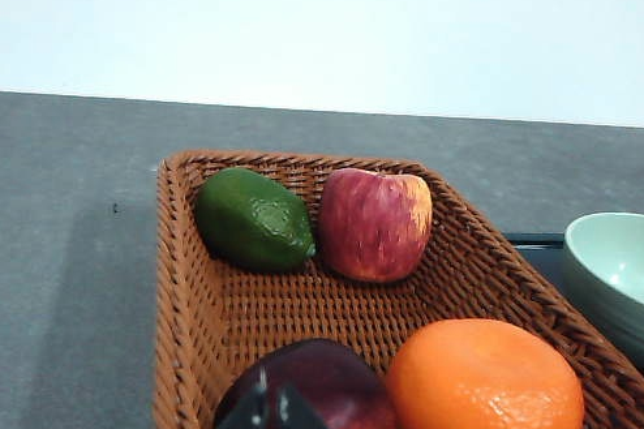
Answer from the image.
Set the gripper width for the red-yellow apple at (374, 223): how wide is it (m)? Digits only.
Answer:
0.067
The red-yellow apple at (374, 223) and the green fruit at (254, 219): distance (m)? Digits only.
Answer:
0.070
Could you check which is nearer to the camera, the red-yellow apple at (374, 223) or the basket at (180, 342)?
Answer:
basket
